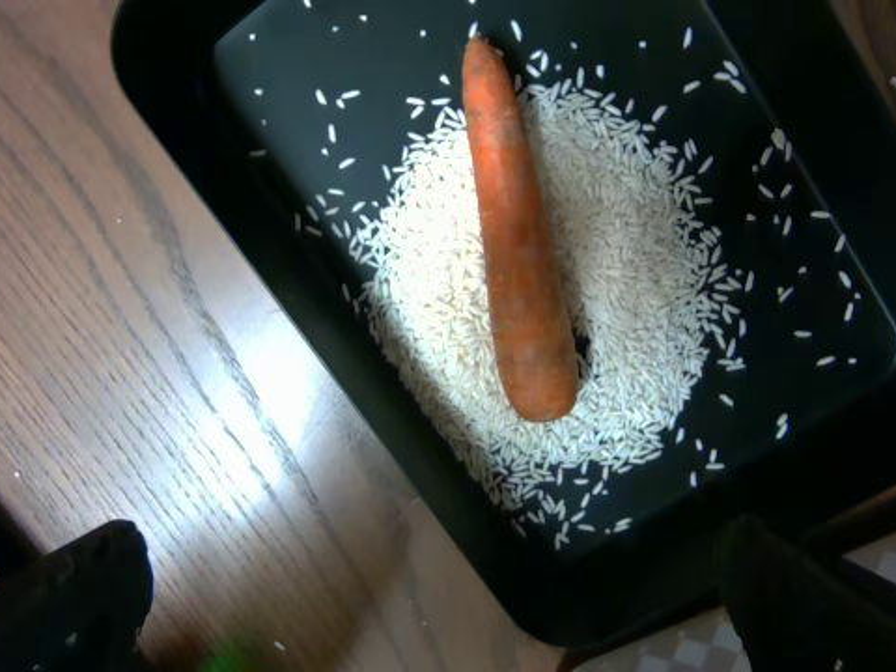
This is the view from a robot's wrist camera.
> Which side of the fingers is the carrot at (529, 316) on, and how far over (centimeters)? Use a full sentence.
The side offset from the fingertips to the carrot works out to 3.5 centimetres to the right.
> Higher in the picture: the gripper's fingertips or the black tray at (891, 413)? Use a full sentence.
In the picture, the black tray at (891, 413) appears higher than the gripper's fingertips.
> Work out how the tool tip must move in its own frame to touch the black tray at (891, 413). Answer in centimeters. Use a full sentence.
The hand-frame displacement from the fingertips to the black tray at (891, 413) is 17.1 centimetres to the right, 5.0 centimetres down and 11.6 centimetres forward.
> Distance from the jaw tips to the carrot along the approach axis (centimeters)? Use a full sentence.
The forward distance from the fingertips along the gripper's pointing direction to the carrot is 12.1 centimetres.
